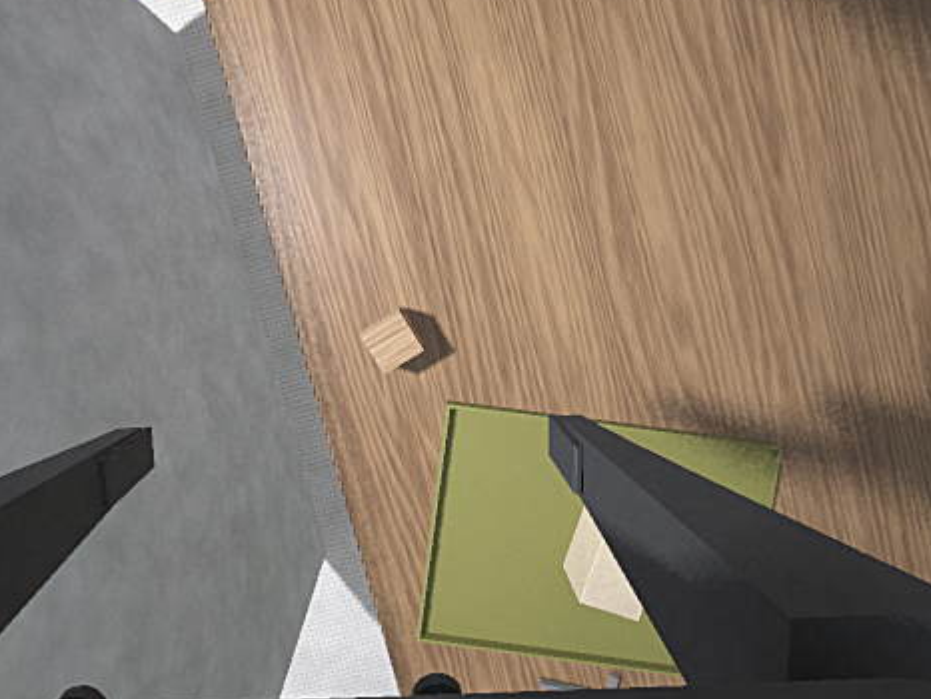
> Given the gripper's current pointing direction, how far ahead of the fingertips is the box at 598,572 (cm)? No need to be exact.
25 centimetres
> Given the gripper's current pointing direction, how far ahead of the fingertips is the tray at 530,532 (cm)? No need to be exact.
30 centimetres
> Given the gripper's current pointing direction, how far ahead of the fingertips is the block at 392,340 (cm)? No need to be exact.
28 centimetres
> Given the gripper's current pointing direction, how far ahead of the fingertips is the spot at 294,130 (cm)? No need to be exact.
33 centimetres
